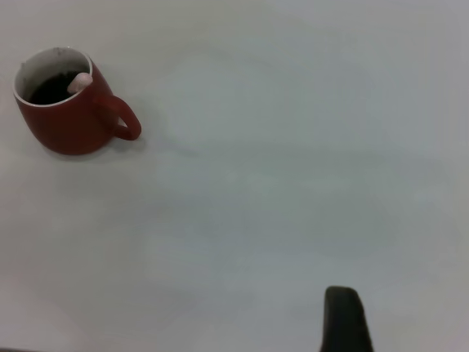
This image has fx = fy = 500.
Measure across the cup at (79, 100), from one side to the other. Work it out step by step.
Real size ≈ 10.1 cm
Opposite edges: (35, 137), (105, 80)
Size in the image = √((105 - 35)² + (137 - 80)²) = 90 px
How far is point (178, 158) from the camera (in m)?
0.557
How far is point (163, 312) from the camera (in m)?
0.476
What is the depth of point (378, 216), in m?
0.524
